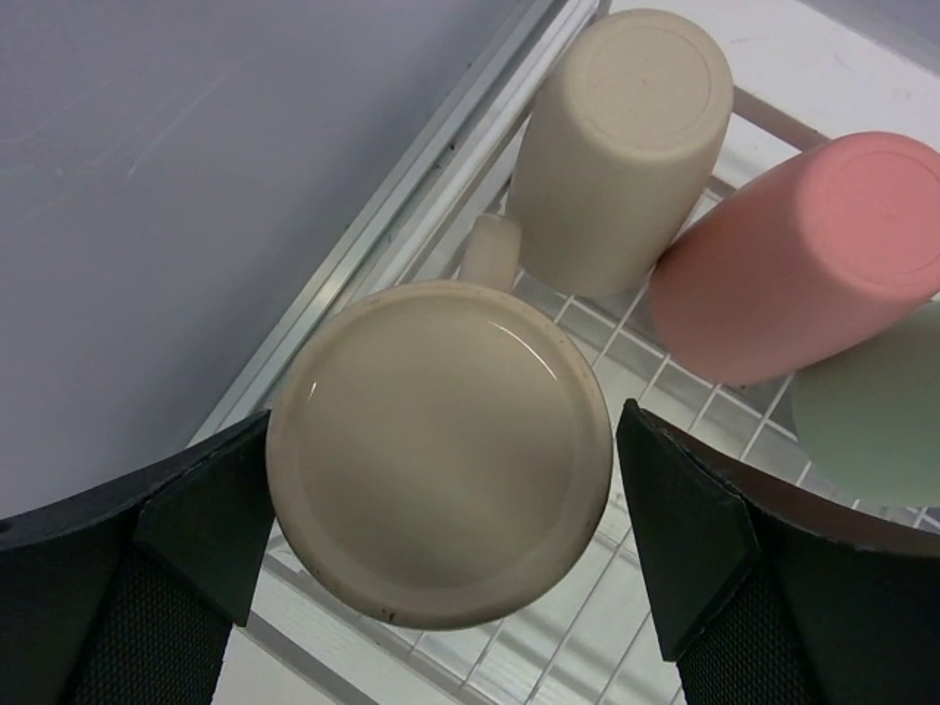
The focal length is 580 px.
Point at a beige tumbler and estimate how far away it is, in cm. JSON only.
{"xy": [624, 147], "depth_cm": 16.8}
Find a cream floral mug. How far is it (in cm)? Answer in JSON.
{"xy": [441, 448], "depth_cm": 11.8}
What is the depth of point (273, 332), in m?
0.321
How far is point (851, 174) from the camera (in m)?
0.163
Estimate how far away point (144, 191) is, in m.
0.197
